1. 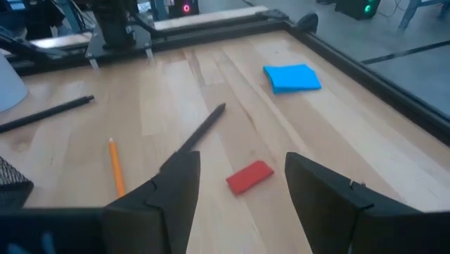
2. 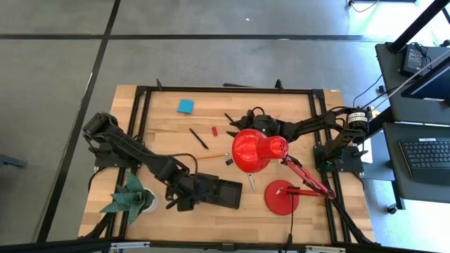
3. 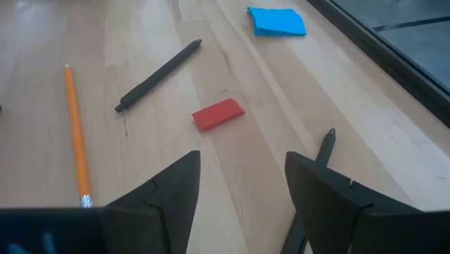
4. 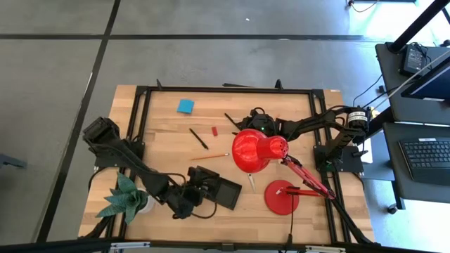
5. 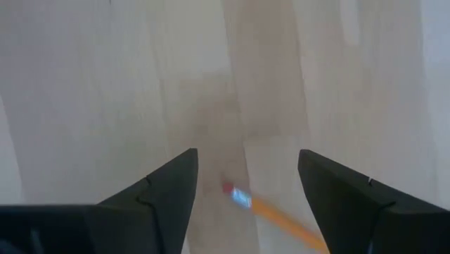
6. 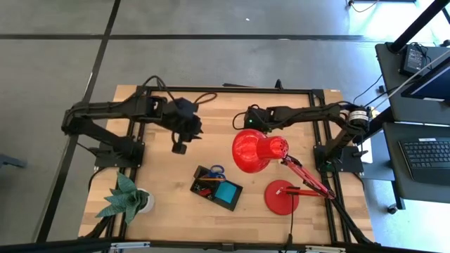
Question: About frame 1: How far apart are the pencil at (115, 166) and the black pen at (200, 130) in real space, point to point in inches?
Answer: 4.1 inches

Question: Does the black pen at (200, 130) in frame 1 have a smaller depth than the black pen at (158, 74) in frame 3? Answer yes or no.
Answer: No

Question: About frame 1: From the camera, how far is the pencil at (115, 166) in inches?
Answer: 10.1 inches

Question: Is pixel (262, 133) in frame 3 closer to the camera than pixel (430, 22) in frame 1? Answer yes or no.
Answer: Yes

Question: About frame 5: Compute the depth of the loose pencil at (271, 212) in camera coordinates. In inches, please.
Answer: 6.1 inches

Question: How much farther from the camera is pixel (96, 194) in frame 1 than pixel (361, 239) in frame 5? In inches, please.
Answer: 6.6 inches

